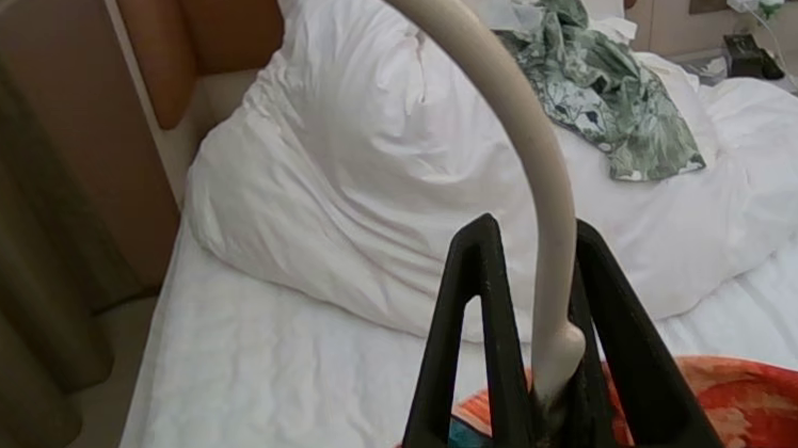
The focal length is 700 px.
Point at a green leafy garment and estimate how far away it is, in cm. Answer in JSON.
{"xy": [602, 93], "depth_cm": 102.5}
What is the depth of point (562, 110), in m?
0.989
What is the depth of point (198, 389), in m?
1.044
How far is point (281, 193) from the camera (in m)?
1.154
